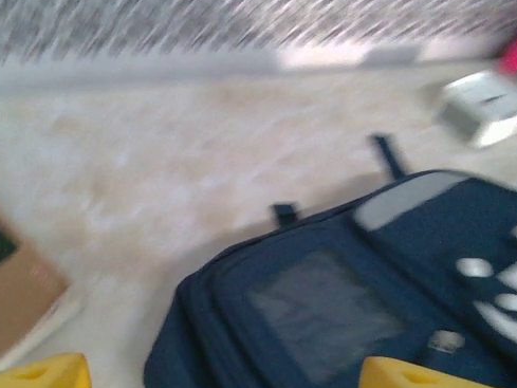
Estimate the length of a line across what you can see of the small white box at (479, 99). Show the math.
True size ≈ 9.8 cm
Edge pixels: (458, 79), (513, 133)
Size in the image = sqrt((513 - 458)^2 + (133 - 79)^2) = 77 px
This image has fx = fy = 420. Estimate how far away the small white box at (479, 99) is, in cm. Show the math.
Depth = focal length * true size / size in the image = 420 * 9.8 / 77 = 53.5 cm
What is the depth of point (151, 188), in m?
0.403
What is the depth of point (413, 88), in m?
0.575
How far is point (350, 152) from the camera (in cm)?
47.4
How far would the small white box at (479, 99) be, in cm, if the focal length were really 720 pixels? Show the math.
Depth = focal length * true size / size in the image = 720 * 9.8 / 77 = 91.6 cm
